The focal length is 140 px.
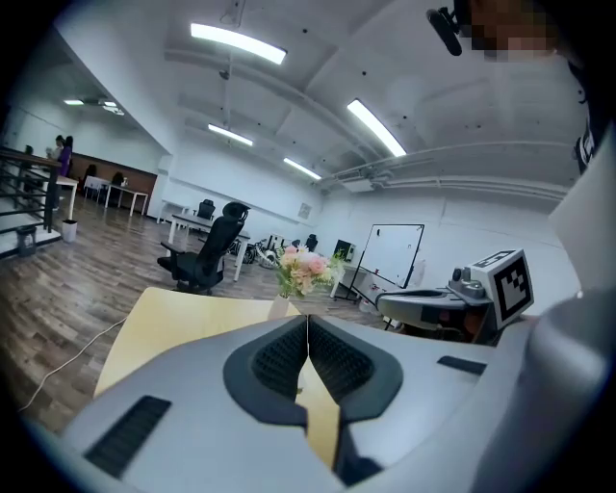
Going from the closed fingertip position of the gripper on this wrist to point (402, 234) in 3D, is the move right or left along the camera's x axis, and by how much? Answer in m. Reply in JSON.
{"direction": "right", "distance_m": 1.557}

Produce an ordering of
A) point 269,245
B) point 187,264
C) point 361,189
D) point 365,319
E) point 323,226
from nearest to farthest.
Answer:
point 187,264 < point 365,319 < point 361,189 < point 269,245 < point 323,226

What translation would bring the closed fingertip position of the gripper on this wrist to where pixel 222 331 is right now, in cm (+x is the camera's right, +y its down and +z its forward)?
(-26.7, 21.1, 25.9)

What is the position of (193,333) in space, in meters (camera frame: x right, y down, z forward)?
(-0.318, 0.248, 0.308)

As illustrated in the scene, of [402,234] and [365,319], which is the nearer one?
[402,234]

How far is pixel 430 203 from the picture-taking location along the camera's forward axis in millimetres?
2785

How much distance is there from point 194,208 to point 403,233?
231.50 inches

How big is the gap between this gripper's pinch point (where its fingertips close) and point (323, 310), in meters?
2.68

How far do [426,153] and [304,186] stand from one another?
4.32 m

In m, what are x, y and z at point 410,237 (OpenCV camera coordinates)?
(1.591, -0.113, 2.014)

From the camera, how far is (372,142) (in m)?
2.99

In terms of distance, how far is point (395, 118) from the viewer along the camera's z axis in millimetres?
2115

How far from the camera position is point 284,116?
2.97m

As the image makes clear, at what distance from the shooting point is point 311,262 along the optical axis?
0.38m

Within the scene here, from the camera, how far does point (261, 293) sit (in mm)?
2275

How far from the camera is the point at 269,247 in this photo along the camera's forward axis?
494.5 cm

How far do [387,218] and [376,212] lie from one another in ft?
1.40

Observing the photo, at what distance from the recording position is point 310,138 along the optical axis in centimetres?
356.2

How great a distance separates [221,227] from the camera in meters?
1.11

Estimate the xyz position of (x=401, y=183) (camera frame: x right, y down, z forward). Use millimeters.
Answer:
(2283, -1499, 3076)

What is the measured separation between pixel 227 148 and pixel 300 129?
276.2cm

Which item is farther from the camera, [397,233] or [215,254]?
[397,233]

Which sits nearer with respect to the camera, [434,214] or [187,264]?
[187,264]

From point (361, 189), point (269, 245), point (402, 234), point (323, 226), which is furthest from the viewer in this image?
point (323, 226)

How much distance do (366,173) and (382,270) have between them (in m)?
2.75

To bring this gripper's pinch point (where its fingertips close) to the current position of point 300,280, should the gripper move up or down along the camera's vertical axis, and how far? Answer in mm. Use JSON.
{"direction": "down", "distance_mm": 42}

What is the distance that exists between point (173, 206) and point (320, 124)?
16.685 feet
